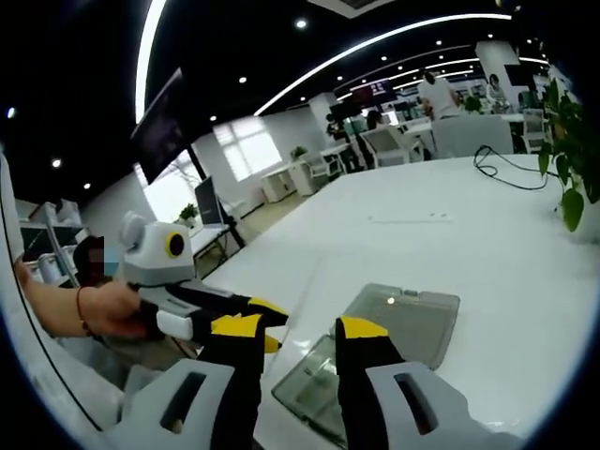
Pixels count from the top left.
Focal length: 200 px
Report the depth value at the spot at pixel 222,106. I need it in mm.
4088 mm
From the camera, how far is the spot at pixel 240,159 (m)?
4.993 m
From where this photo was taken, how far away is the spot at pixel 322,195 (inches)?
41.7 in
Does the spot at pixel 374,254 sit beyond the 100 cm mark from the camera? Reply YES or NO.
NO
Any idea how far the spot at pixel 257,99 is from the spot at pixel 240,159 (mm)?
1790 mm
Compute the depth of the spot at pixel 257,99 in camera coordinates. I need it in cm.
452.1 cm
